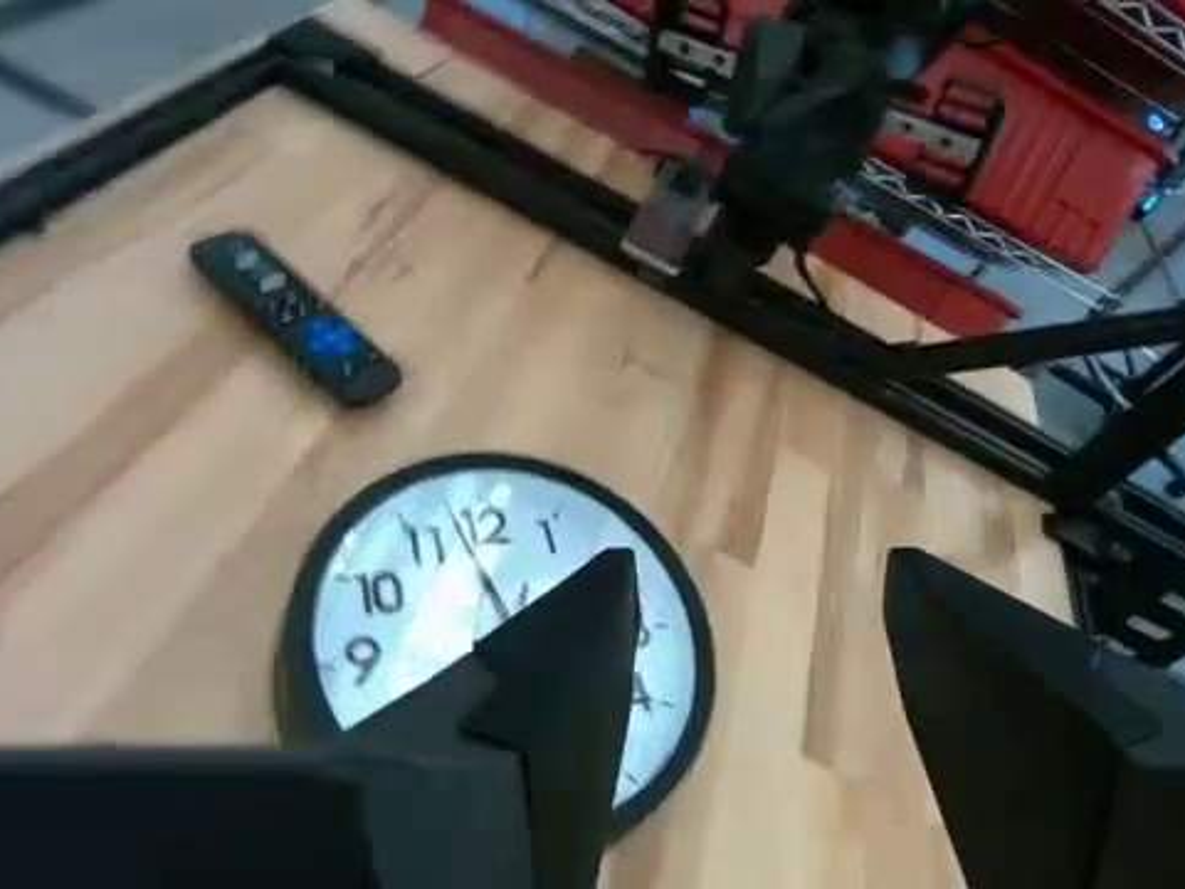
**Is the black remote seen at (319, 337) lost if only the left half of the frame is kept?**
no

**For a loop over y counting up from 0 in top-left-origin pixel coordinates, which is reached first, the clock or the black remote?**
the black remote

